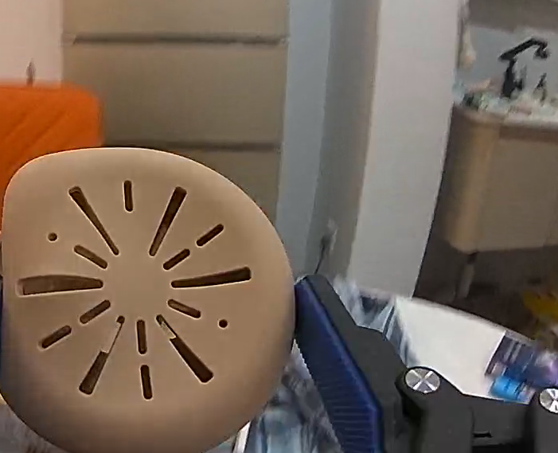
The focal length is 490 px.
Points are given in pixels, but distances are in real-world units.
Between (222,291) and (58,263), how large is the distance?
3.8 cm

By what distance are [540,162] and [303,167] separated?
2.709 ft

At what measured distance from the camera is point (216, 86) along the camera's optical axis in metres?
1.053

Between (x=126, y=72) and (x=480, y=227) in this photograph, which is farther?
(x=480, y=227)

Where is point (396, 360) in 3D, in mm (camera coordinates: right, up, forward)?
(24, -27, 93)

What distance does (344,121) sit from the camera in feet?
4.739

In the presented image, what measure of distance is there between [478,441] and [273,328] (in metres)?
0.053

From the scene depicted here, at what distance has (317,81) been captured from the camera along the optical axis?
1.615 meters

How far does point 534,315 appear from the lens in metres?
1.835

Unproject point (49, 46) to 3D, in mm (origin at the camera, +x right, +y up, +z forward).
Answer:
(-733, 582, 1384)

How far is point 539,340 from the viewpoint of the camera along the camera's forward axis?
66.05 inches

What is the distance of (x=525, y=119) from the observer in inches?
50.03

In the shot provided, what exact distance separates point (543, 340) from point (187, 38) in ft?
5.457

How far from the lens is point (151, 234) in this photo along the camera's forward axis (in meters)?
0.110

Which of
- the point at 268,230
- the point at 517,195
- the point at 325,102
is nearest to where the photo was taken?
the point at 268,230

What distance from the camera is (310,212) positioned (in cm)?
180.6

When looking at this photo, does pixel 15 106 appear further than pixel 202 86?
No

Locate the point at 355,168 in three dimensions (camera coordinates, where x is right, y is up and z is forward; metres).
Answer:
(0.215, 0.154, 1.345)

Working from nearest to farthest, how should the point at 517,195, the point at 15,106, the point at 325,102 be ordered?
the point at 15,106
the point at 517,195
the point at 325,102

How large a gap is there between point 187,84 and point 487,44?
3.938ft

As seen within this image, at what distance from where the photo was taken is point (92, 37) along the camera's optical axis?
3.152 ft

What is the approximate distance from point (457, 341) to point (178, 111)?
811 millimetres

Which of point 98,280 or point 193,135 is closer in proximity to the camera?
point 98,280
